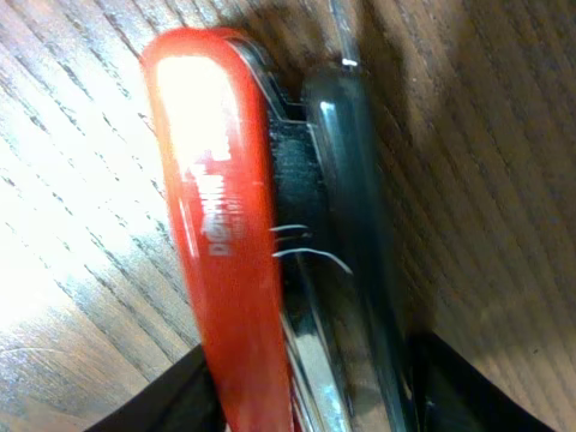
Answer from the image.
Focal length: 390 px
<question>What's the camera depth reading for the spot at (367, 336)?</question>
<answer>That's 8.3 cm.</answer>
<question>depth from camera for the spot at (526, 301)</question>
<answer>8.7 cm.</answer>
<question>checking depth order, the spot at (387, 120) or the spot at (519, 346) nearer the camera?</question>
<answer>It looks like the spot at (387, 120) is nearer.</answer>
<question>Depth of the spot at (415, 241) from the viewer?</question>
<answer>8.3 cm, roughly.</answer>
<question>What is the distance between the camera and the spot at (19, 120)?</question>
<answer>Approximately 7.9 cm.</answer>
